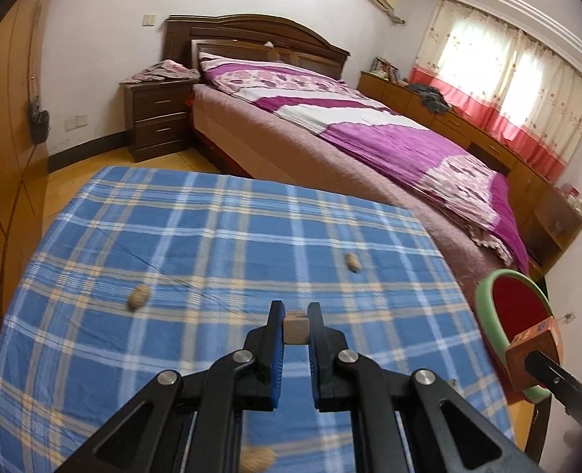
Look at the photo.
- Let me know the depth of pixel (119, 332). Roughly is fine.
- It's about 16 centimeters away.
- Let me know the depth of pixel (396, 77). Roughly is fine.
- It's about 269 centimeters away.
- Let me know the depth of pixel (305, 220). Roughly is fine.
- It's about 33 centimeters away.
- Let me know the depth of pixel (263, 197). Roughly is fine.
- It's about 34 centimeters away.
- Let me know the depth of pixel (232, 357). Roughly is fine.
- It's about 7 centimeters away.
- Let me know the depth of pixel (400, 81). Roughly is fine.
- It's about 264 centimeters away.
